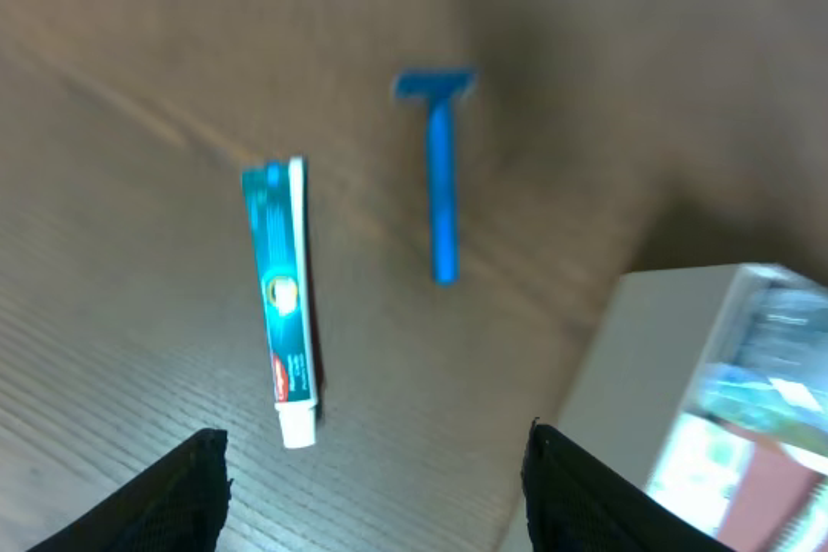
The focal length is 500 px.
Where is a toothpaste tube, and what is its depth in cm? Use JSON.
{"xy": [275, 186], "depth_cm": 25.5}
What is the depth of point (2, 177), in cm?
26.0
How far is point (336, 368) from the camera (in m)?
0.264
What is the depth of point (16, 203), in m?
0.260
